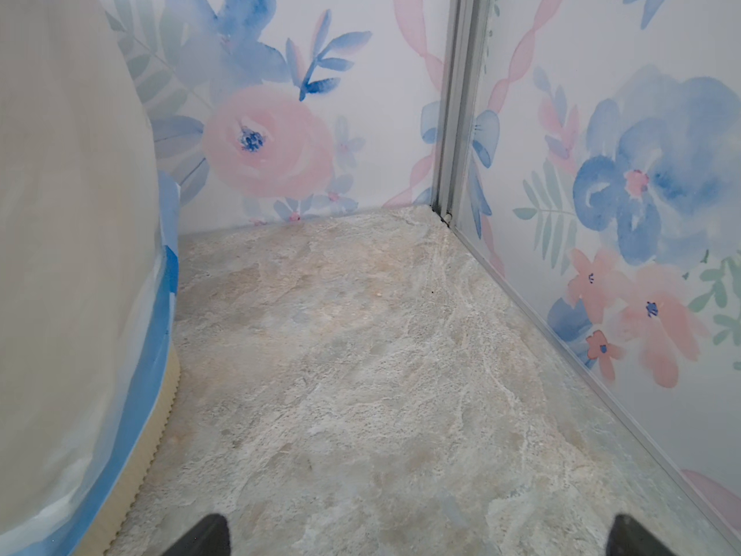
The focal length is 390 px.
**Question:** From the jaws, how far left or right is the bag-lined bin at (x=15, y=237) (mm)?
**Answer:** left by 131

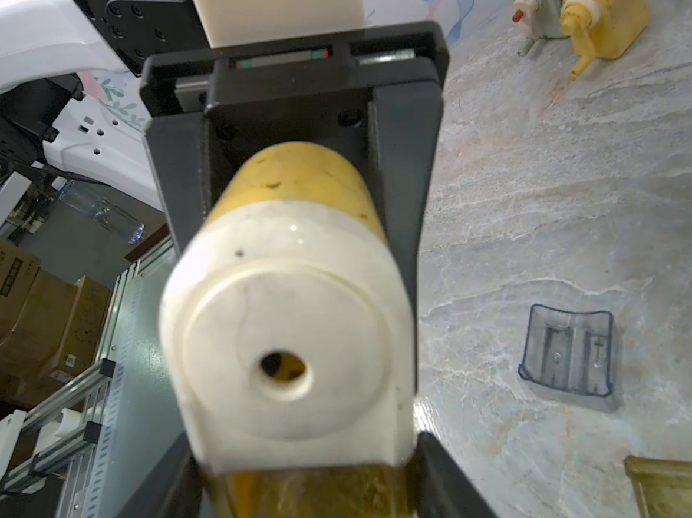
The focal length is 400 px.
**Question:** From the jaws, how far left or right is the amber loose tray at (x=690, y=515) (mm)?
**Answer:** right by 224

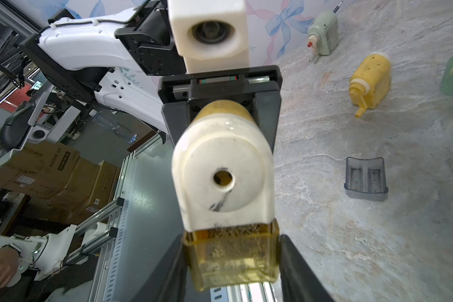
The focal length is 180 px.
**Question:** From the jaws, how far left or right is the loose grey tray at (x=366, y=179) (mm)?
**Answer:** right by 227

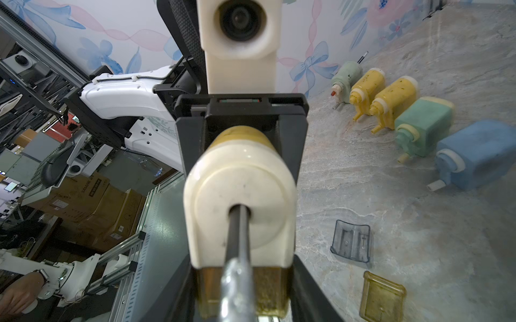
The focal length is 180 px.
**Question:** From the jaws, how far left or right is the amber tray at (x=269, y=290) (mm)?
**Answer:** right by 9

